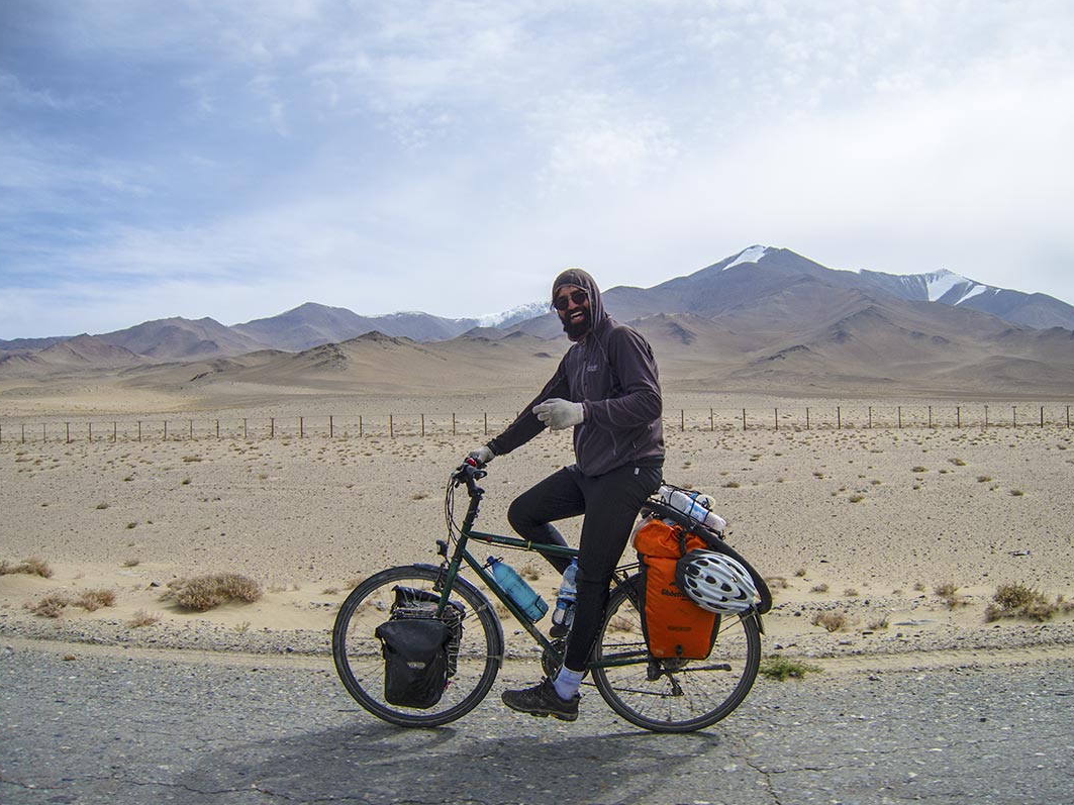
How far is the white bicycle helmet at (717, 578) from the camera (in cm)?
394.9
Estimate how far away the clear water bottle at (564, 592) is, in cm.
421.9
